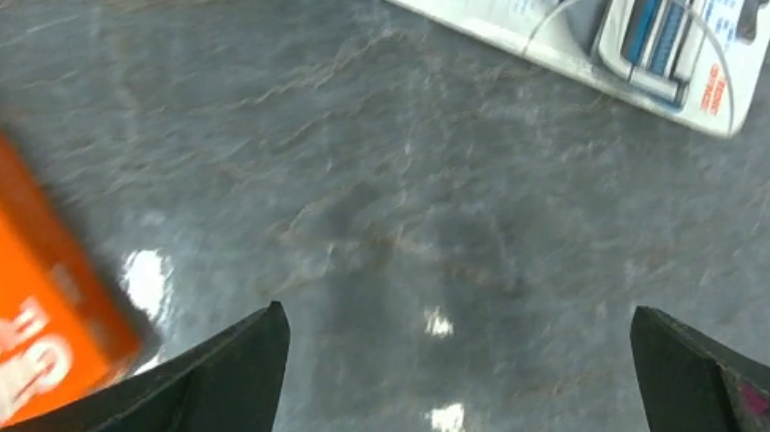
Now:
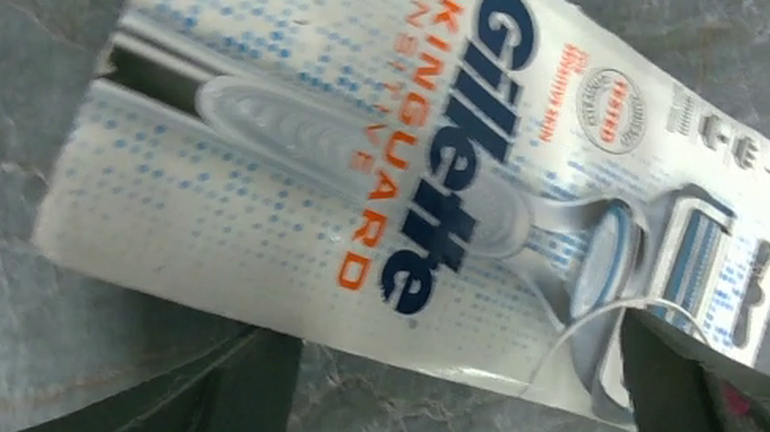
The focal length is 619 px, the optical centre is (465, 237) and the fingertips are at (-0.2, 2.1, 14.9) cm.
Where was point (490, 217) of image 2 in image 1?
out of view
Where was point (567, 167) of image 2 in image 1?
out of view
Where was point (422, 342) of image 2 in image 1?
out of view
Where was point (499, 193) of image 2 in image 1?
out of view
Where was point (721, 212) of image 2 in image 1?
out of view
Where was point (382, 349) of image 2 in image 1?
out of view
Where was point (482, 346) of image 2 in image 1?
[485, 5]
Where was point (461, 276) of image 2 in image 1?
out of view
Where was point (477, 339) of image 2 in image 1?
out of view
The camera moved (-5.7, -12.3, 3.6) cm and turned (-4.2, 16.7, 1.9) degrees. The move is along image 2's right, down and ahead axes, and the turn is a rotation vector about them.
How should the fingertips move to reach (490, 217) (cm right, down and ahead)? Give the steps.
In image 1: out of view, so can't triangulate
Depth by eye ≈ 15.1 cm
Right of the camera = (x − centre x) × depth ÷ focal length = (490 − 465) × 15.1 ÷ 619 = 0.6 cm
Down from the camera = (y − centre y) × depth ÷ focal length = (217 − 237) × 15.1 ÷ 619 = -0.5 cm
Offset = (right, down, depth) − fingertips = (0.6, -0.5, 15.1) − (-0.2, 2.1, 14.9) = (0.8, -2.6, 0.2) cm
Between the fingers? no
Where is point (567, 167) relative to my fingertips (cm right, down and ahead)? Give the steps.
In image 1: out of view, so can't triangulate
Depth by eye ≈ 16.2 cm
Right of the camera = (x − centre x) × depth ÷ focal length = (567 − 465) × 16.2 ÷ 619 = 2.7 cm
Down from the camera = (y − centre y) × depth ÷ focal length = (167 − 237) × 16.2 ÷ 619 = -1.8 cm
Offset = (right, down, depth) − fingertips = (2.7, -1.8, 16.2) − (-0.2, 2.1, 14.9) = (2.9, -3.9, 1.3) cm
Between the fingers? no
